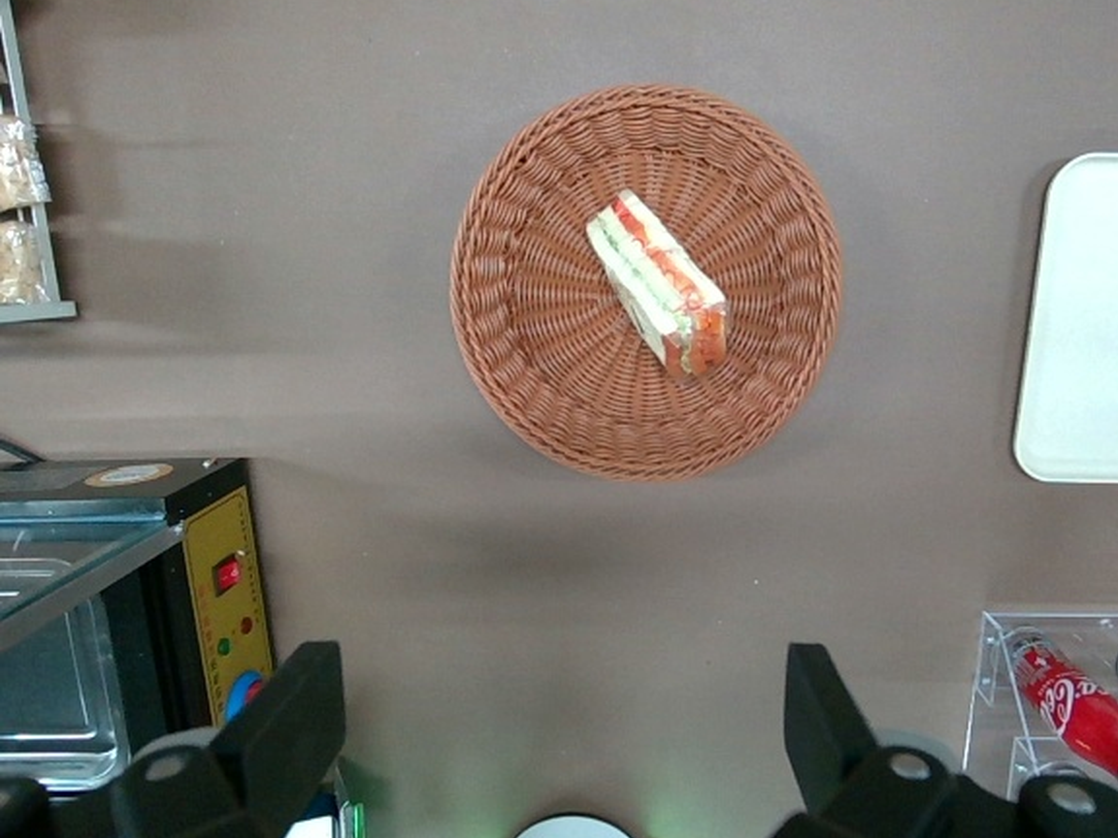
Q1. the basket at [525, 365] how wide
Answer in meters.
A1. 0.291 meters

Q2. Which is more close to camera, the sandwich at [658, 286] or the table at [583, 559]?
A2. the sandwich

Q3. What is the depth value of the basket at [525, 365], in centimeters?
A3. 61.3 centimeters

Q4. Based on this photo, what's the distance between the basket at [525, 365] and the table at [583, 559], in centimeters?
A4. 18.4 centimeters

